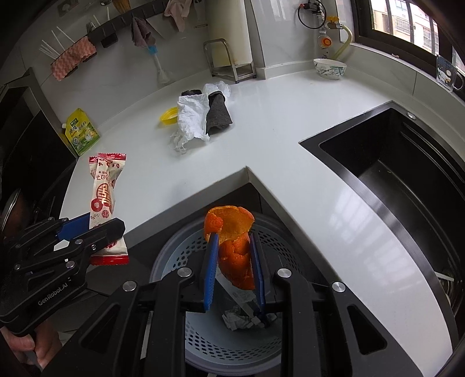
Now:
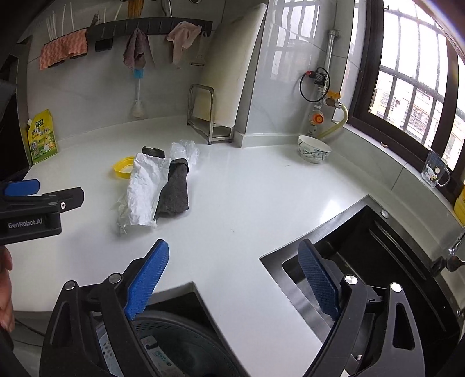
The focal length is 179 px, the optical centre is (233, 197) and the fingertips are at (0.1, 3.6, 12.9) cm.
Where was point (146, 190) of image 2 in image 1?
[193, 119]
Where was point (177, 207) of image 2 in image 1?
[222, 122]
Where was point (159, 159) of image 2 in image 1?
[198, 95]
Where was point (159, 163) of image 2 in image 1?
[198, 98]
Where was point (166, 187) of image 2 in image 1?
[210, 112]
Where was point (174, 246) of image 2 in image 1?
[227, 148]
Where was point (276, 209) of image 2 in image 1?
[307, 112]
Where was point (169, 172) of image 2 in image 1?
[209, 102]
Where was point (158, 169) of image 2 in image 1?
[200, 103]
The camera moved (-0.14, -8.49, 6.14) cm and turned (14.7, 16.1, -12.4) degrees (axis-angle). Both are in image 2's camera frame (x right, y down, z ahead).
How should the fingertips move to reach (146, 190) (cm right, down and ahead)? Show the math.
Same point in image 1: (193, 119)
Lens distortion: too large to triangulate
Depth by eye ≈ 27.0 cm
Right of the camera ≈ -14.4 cm
Down from the camera ≈ -1.3 cm
From the fingertips = (right, down, depth) − fingertips = (-14.4, -1.3, 27.0) − (0.1, 3.6, 12.9) = (-14.5, -4.9, 14.1) cm
Would closing now pinch that exact spot? no
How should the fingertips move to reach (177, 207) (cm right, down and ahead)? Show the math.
Same point in image 1: (222, 122)
Lens distortion: too large to triangulate
Depth by eye ≈ 26.2 cm
Right of the camera ≈ -8.5 cm
Down from the camera ≈ 1.5 cm
From the fingertips = (right, down, depth) − fingertips = (-8.5, 1.5, 26.2) − (0.1, 3.6, 12.9) = (-8.6, -2.1, 13.3) cm
Would closing now pinch that exact spot? no
